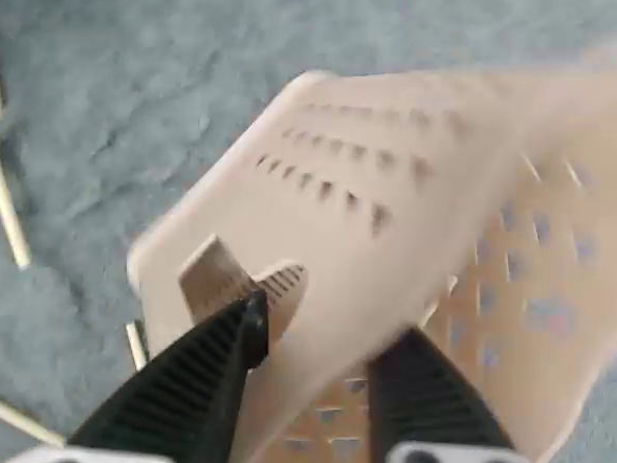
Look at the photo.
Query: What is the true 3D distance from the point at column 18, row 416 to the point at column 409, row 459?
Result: 24.3 centimetres
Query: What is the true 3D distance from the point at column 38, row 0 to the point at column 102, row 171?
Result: 8.1 centimetres
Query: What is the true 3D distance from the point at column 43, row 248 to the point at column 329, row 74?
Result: 17.2 centimetres
